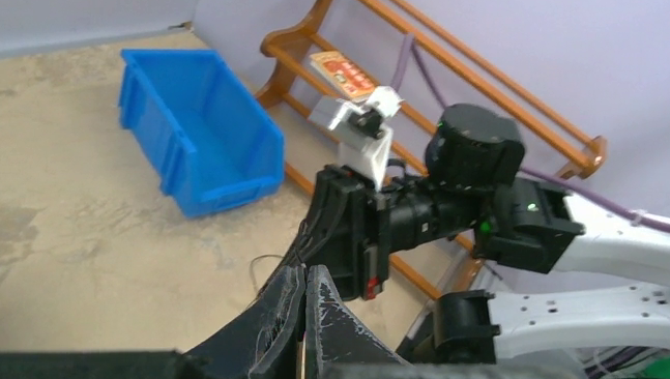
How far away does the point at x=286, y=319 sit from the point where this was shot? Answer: 9.6cm
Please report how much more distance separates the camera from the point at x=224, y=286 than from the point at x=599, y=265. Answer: 16.9cm
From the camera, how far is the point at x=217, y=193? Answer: 58.5cm
